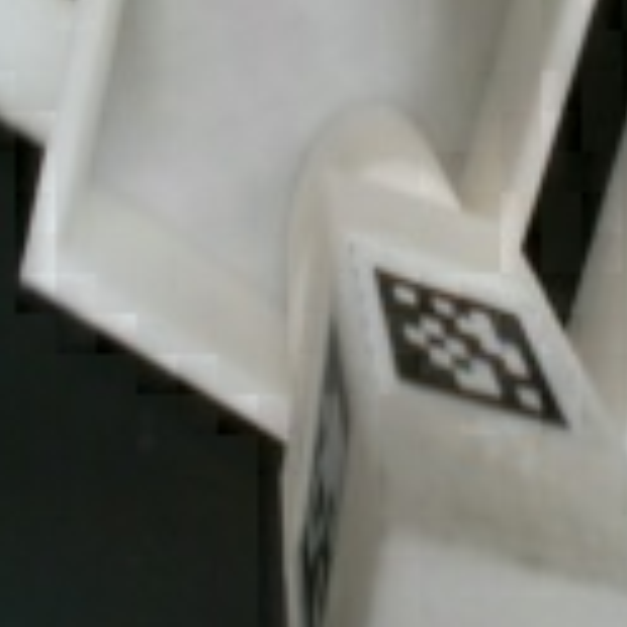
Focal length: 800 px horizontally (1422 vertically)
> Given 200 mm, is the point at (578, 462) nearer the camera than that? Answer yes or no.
Yes
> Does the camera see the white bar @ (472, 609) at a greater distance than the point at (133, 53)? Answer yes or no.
No
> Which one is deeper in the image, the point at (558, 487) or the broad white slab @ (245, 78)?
The broad white slab @ (245, 78)
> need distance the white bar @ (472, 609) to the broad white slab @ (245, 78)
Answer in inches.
3.7 in
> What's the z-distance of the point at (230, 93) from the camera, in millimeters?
151 mm
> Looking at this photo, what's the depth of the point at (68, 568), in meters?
0.168 m
